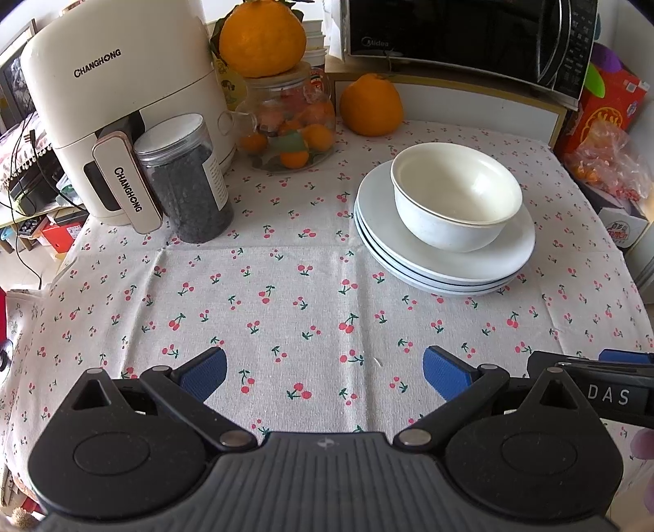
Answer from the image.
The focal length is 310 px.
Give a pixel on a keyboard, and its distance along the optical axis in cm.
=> no keyboard in this image
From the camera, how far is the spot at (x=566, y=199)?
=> 32.9 cm
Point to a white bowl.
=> (x=456, y=196)
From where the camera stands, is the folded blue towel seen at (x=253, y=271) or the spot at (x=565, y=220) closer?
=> not in view
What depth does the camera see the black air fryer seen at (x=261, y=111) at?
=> no black air fryer visible
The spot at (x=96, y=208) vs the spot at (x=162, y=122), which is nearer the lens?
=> the spot at (x=162, y=122)
